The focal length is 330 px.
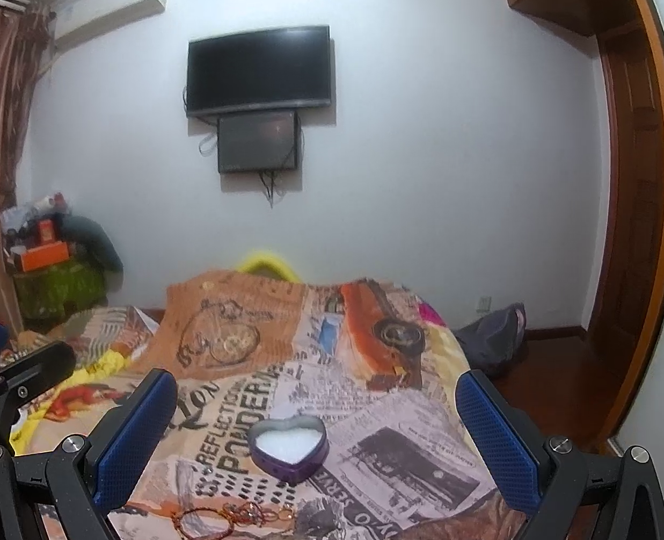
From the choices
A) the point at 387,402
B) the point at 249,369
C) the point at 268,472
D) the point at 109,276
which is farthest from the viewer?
the point at 109,276

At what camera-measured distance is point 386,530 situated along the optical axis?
23.1cm

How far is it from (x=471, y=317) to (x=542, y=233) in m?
0.654

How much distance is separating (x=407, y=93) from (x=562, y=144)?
0.978 metres

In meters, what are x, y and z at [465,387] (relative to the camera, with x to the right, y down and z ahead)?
(0.051, 0.044, 0.113)

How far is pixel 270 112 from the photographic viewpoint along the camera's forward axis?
1.413 meters

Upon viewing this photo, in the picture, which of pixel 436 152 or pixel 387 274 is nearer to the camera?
pixel 436 152

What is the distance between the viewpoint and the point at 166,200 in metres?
1.582

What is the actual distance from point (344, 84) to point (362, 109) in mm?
154

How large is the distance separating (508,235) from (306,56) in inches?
54.66

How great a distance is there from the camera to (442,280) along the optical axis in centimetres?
171.4

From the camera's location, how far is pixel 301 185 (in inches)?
62.06

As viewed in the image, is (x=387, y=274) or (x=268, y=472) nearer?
(x=268, y=472)

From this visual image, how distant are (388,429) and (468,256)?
4.768 feet

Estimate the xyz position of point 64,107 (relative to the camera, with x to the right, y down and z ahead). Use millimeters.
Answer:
(-1670, -1064, 1398)

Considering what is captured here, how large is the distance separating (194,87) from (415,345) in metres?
1.508

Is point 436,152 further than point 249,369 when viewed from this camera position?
Yes

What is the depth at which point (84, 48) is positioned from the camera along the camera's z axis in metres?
1.300

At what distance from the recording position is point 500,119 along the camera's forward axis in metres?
1.472

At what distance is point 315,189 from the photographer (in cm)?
158.2

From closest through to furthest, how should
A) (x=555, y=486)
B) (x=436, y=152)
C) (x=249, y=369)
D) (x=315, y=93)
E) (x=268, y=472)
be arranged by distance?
(x=555, y=486), (x=268, y=472), (x=249, y=369), (x=315, y=93), (x=436, y=152)

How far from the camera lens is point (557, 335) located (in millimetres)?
1810

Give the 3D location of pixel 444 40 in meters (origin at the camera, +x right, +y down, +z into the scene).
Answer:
(0.608, -1.204, 1.361)
